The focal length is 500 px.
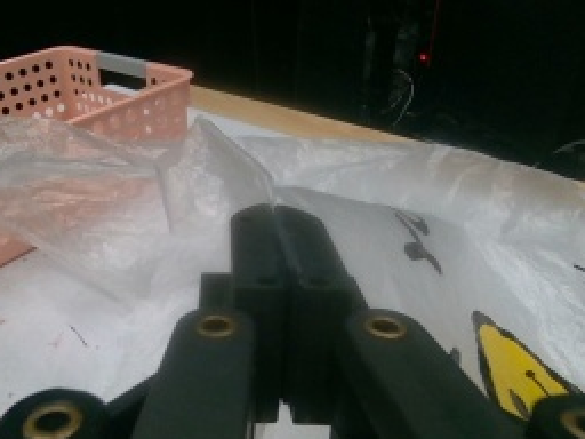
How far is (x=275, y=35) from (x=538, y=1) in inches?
29.96

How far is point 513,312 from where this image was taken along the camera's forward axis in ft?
0.892

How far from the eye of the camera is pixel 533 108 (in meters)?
1.653

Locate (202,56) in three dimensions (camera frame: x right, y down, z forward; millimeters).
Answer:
(-260, -465, 1405)

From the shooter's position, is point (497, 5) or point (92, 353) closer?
point (92, 353)

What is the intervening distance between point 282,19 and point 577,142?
93.9 centimetres

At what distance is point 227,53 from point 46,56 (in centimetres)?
100.0

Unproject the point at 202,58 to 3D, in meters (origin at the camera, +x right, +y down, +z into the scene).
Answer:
(-0.260, -0.459, 1.407)

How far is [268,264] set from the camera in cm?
8.8

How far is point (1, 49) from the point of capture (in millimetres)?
1001

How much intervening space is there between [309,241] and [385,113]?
6.498ft

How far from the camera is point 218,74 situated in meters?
1.457

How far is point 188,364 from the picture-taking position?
63 millimetres

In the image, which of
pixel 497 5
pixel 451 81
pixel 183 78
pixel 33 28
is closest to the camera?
pixel 183 78

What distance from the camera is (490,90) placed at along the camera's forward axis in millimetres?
1746

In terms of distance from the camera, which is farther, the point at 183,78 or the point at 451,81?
the point at 451,81

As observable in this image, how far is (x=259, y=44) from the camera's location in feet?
4.846

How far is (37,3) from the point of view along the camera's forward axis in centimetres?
104.5

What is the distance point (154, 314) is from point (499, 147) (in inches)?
67.86

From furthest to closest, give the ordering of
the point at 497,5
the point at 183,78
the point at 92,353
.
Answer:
the point at 497,5 > the point at 183,78 > the point at 92,353

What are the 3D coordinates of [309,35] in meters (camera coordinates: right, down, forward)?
(0.046, -0.558, 1.540)
